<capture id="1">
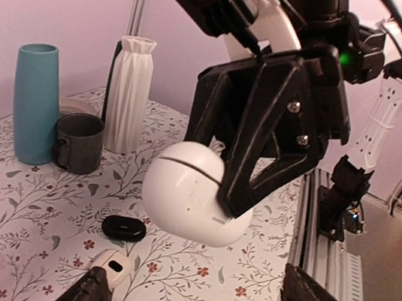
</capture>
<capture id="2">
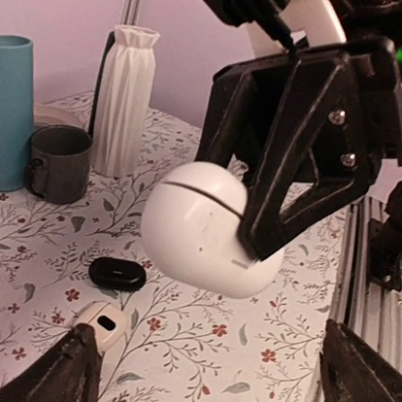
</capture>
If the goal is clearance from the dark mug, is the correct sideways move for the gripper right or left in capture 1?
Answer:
Right
